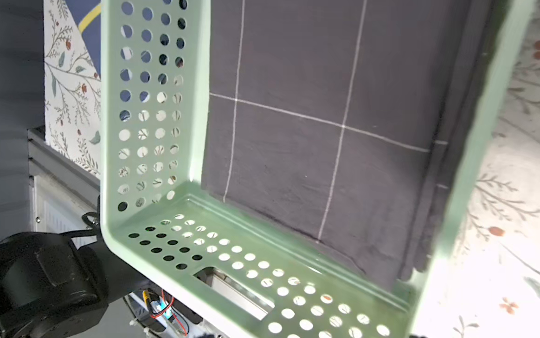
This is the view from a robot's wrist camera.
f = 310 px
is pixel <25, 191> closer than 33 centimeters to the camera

no

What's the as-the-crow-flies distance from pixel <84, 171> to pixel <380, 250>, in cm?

about 41.7 centimeters

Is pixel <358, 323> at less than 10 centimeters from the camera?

no

